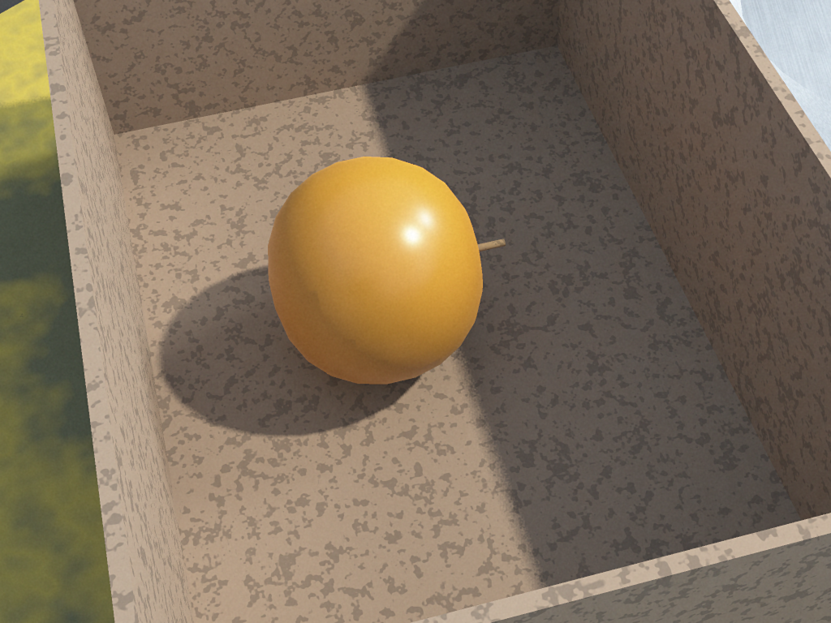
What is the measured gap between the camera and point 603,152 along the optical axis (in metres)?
0.501

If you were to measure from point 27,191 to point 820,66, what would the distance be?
33.0 centimetres

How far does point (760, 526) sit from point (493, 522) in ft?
0.277

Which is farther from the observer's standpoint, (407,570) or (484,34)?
(484,34)

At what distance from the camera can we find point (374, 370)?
398mm

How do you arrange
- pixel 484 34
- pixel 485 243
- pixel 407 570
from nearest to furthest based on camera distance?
pixel 407 570 < pixel 485 243 < pixel 484 34

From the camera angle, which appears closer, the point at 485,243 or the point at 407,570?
the point at 407,570

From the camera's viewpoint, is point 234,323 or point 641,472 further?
point 234,323

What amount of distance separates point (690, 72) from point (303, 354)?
0.155 meters

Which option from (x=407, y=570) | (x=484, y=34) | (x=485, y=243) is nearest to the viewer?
(x=407, y=570)

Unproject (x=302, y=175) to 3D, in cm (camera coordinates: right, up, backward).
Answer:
(-4.5, 5.4, -49.8)

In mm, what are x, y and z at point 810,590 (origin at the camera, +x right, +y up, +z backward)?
(90, -64, -288)

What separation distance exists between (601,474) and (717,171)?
0.343 ft

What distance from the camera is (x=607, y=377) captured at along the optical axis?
1.422ft

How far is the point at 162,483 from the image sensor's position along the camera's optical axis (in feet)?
1.256

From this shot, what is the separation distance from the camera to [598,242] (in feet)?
1.547

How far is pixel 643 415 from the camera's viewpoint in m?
0.423

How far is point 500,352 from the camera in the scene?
0.442 meters

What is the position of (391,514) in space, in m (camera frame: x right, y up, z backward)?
(-0.008, -0.065, -0.403)

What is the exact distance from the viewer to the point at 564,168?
0.496 meters

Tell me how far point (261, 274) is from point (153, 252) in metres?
0.044

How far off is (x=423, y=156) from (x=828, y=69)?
0.175m

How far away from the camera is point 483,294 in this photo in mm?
458
